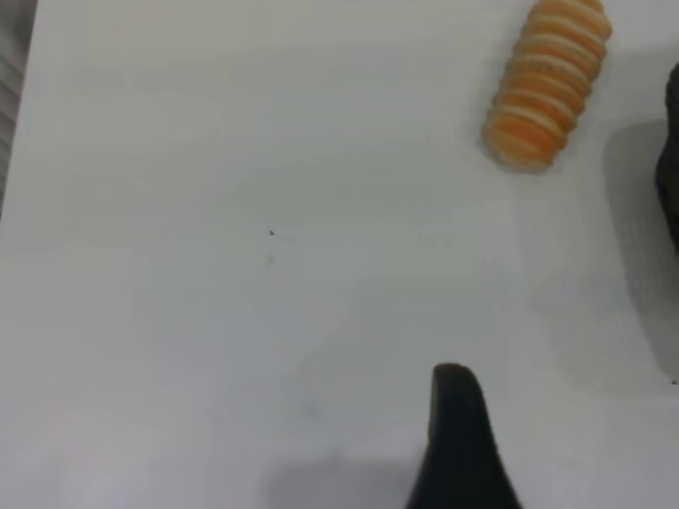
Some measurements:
the bread at x=546, y=86 depth (mm) = 463
3D distance between the point at x=625, y=383 and the bread at x=546, y=86 (mm) = 212
the point at x=422, y=455 depth estimate (mm) = 94
